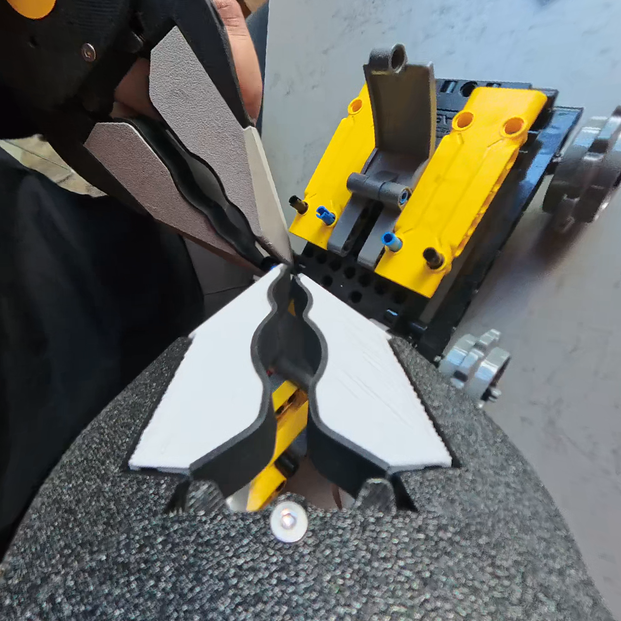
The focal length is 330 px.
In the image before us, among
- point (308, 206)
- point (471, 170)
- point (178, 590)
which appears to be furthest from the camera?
point (308, 206)

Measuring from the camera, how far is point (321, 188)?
0.141 metres

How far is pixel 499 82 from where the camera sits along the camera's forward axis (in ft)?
0.392

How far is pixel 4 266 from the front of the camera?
0.215m

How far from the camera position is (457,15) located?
0.532 ft

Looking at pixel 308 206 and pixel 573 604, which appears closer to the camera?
pixel 573 604

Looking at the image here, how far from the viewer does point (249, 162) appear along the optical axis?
0.135m

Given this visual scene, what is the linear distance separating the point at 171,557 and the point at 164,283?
0.286m

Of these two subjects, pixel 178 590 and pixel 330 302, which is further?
pixel 330 302

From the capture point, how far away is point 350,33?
18.8 cm

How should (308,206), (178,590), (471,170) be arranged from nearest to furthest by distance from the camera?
(178,590) < (471,170) < (308,206)

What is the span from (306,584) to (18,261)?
27.9cm

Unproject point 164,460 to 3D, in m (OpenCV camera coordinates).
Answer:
(-0.029, 0.029, 0.063)

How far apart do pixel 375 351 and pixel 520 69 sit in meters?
0.145

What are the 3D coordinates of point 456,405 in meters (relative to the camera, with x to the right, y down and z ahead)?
(0.033, 0.022, 0.078)

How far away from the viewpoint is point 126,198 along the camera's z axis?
0.148 meters

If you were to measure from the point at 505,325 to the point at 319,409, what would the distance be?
0.101 m

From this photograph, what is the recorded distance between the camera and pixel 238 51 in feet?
0.471

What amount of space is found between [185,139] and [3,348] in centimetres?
19.5

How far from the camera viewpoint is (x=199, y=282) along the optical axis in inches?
12.91

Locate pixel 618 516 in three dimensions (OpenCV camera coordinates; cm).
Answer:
(10.2, 6.9, 11.8)

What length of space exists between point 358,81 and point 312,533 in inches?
8.18
